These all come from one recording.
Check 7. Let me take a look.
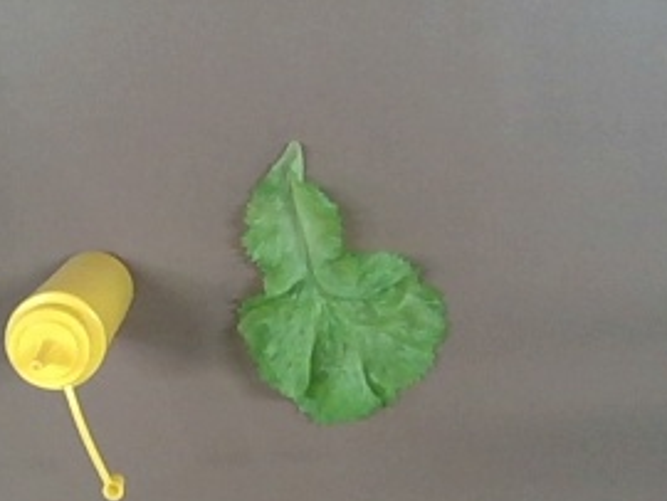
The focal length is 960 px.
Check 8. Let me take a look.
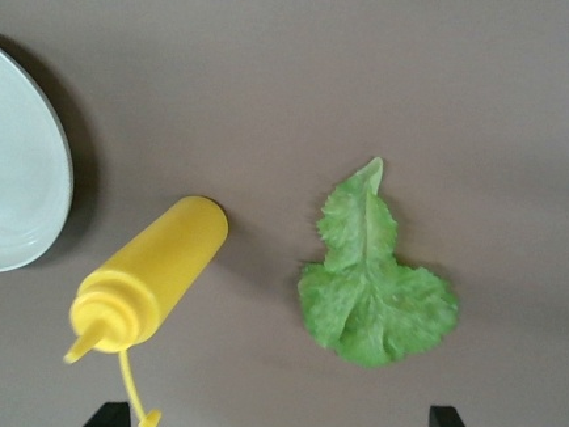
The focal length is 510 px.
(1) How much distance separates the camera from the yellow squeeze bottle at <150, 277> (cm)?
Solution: 28.4 centimeters, roughly.
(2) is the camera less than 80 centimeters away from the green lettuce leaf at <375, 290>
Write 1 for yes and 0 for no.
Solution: 1
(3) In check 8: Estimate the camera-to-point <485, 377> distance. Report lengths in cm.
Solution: Roughly 40.6 centimeters.
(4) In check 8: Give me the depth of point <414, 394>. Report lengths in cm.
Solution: Point <414, 394> sits about 42.6 centimeters away.
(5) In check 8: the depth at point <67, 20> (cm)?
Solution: It's about 37.2 centimeters away.
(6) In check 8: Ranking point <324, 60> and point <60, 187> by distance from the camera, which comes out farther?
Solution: Point <60, 187> lies farther out.
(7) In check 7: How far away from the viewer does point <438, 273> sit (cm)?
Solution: 59.6 centimeters, roughly.
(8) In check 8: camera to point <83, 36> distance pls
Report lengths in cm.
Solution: Around 37.3 centimeters.
